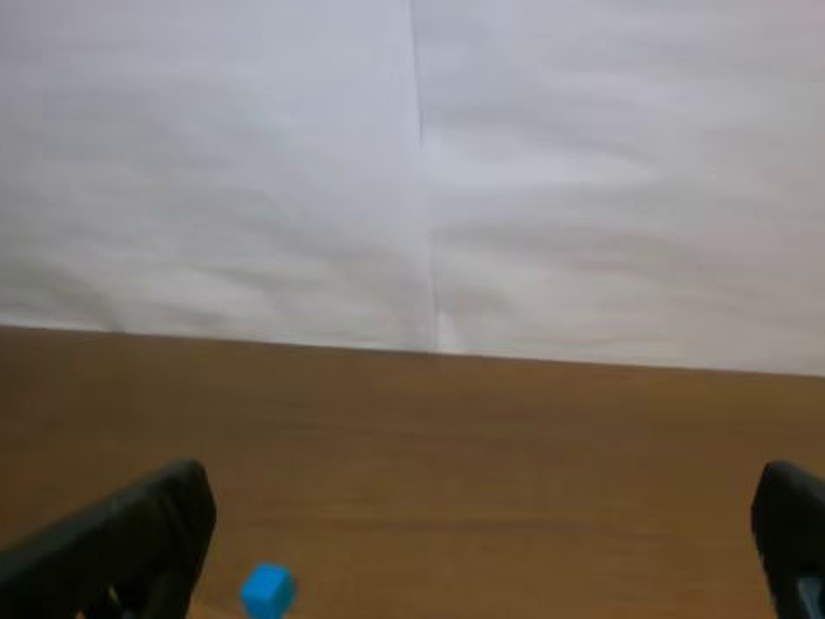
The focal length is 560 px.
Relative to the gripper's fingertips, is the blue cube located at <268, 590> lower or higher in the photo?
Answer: lower
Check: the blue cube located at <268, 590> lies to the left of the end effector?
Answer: yes
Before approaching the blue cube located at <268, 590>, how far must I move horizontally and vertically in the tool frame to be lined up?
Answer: 15.9 centimetres left; 29.7 centimetres down
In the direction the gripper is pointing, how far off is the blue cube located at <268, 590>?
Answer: around 18.9 centimetres
